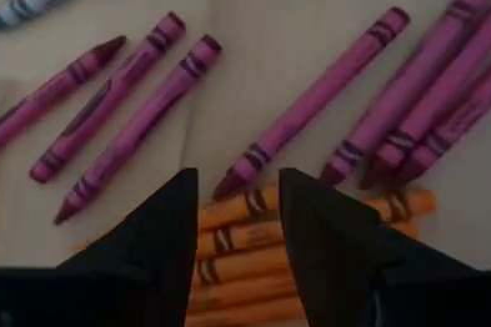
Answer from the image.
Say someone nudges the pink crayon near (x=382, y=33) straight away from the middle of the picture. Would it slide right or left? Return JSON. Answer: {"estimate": "right"}
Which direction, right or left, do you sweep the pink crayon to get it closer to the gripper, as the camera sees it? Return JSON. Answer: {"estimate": "left"}
